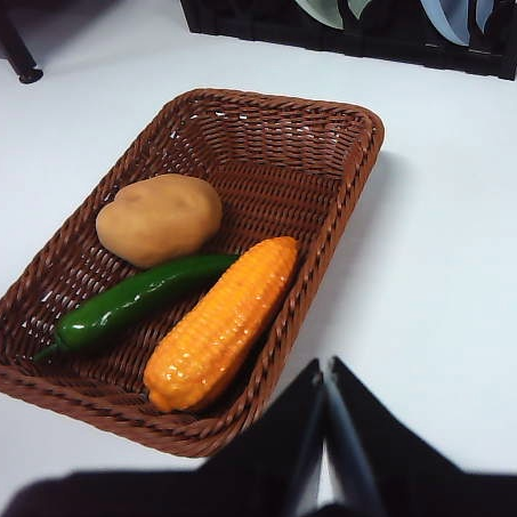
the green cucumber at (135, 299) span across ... 28 millimetres.
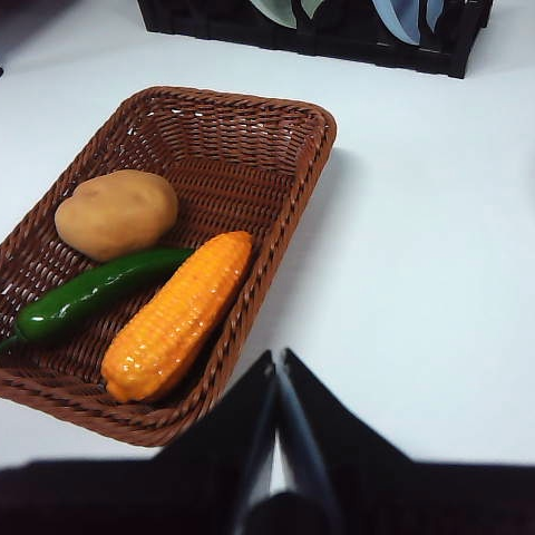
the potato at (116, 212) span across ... 61 millimetres.
